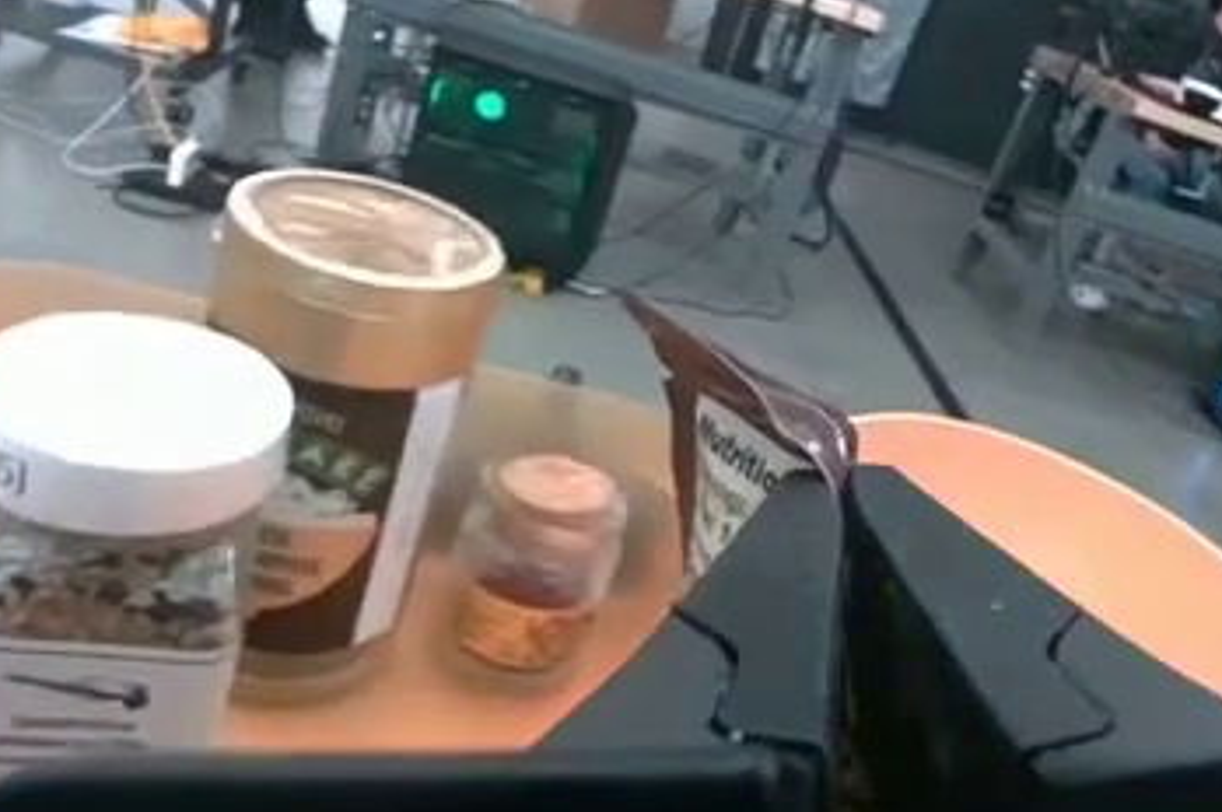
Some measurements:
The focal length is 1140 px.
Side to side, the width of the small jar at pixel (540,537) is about 1.5 inches.
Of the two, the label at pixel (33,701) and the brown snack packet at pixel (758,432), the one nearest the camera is the brown snack packet.
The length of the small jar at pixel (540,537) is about 2.1 inches.
